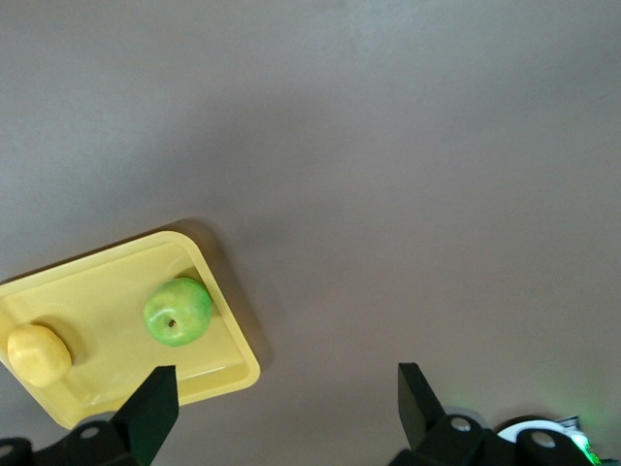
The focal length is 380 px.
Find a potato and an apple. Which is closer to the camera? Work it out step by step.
Potato: at (38, 353), depth ≈ 48.9 cm
Apple: at (179, 310), depth ≈ 44.2 cm
Depths: 44.2 < 48.9
Closer: apple
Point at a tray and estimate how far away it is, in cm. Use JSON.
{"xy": [115, 276], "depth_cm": 49.4}
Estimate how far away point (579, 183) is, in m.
0.46
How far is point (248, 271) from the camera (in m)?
0.50
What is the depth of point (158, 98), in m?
0.41
